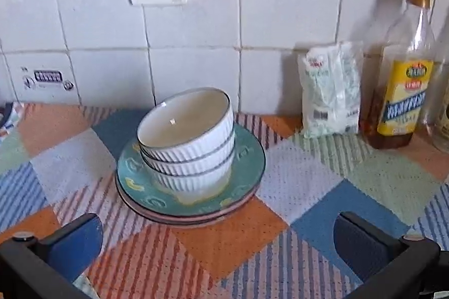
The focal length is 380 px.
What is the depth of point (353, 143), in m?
0.60
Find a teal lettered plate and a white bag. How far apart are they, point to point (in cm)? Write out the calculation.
Teal lettered plate: at (136, 181), depth ≈ 49.9 cm
White bag: at (331, 69), depth ≈ 55.6 cm
Gap across the image ≈ 32.8 cm
Depth gap = 55.6 - 49.9 = 5.7 cm
Total distance = sqrt(gap across the image^2 + depth gap^2) = sqrt(32.8^2 + 5.7^2) = 33.3 cm
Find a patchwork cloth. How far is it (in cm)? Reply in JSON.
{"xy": [269, 262], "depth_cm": 43.2}
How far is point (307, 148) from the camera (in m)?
0.59
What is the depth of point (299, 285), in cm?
40.4
